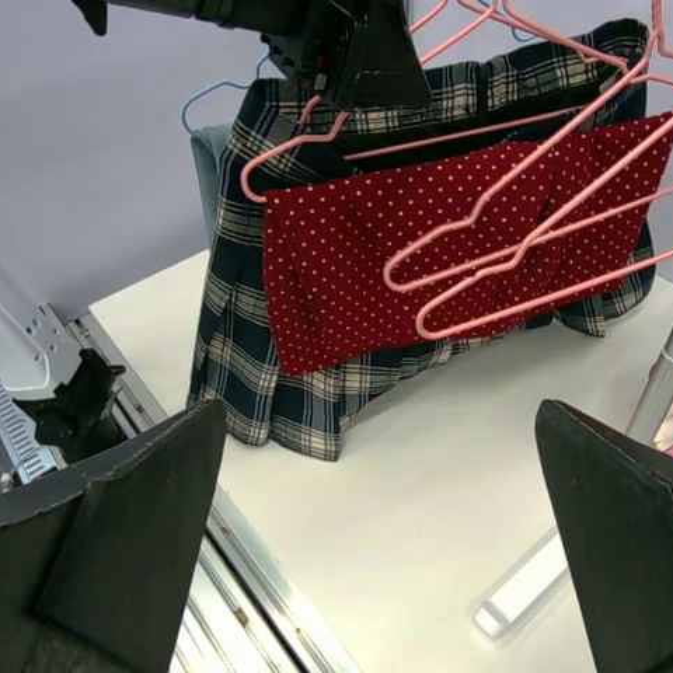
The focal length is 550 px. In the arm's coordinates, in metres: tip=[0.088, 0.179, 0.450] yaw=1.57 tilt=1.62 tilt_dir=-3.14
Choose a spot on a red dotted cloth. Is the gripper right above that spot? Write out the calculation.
Red dotted cloth: pixel (334, 232)
Going straight down, the gripper lands: below the image
Error right in the image ~ -0.046 m
Error up in the image ~ 0.282 m
Image right, in the arm's axes = (cos(yaw), sin(yaw)) = (cos(1.57), sin(1.57)) = (0.001, 1.000)
Image up, in the arm's axes = (-sin(yaw), cos(yaw)) = (-1.000, 0.001)
Move = error right * image right + error up * image up = -0.046 * (0.001, 1.000) + 0.282 * (-1.000, 0.001) = (-0.282, -0.046) m
New position = tip + move = (0.088, 0.179) + (-0.282, -0.046) = (-0.194, 0.133) m
Length of the move = sqrt((-0.282)**2 + (-0.046)**2) = 0.286 m
Lined up (within 0.02 m)? 0.286 >= 0.02, so no
